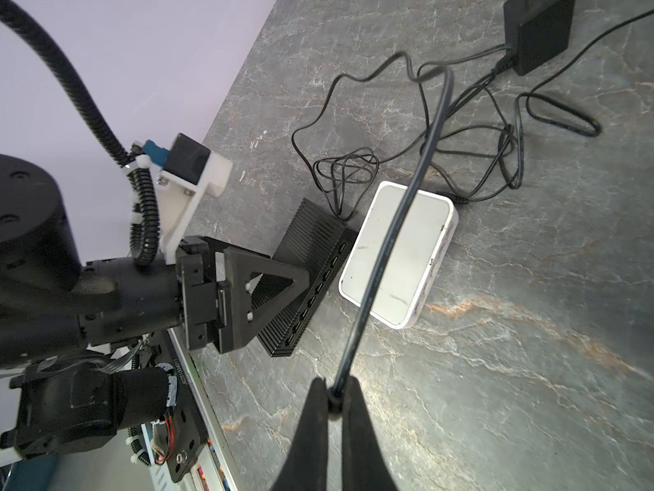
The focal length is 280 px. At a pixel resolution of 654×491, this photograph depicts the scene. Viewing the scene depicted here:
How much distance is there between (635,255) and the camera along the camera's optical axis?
16.2 cm

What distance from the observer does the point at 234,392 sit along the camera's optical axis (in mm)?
331

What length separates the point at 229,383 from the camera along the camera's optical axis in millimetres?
338

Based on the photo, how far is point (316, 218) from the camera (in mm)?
278

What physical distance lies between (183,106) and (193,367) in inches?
16.70

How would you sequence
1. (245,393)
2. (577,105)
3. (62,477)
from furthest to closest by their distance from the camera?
1. (62,477)
2. (245,393)
3. (577,105)

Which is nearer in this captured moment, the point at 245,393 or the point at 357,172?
the point at 357,172

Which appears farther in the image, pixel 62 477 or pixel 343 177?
pixel 62 477

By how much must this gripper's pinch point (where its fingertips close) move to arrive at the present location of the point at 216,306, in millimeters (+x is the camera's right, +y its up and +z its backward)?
(-80, 7, -104)

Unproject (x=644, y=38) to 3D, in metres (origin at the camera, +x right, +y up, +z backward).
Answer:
(0.216, 0.132, -0.178)

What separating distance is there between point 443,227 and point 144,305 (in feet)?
0.720

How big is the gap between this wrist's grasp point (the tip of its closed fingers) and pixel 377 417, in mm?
163

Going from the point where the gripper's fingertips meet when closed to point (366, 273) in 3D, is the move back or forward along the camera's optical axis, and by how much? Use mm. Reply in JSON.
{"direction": "forward", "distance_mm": 141}

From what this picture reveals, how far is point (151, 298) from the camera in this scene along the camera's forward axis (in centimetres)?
19.3

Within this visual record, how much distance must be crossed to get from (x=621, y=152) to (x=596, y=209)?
0.126 ft

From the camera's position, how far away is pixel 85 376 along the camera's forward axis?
29.5cm

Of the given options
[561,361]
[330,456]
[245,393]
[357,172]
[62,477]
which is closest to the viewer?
[330,456]

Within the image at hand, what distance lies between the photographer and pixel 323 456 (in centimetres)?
6.5

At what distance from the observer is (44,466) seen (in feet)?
1.702

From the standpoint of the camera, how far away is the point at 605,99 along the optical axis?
184mm

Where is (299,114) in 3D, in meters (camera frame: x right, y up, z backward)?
(-0.037, 0.167, -0.369)

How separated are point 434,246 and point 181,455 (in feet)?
1.205

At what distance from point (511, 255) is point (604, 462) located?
117 millimetres

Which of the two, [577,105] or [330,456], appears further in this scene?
[577,105]

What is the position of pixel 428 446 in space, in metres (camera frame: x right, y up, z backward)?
(0.074, -0.137, -0.205)

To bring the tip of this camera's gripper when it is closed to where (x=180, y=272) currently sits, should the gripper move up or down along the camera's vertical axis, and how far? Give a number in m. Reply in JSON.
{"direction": "up", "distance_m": 0.030}

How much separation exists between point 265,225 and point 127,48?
355 millimetres
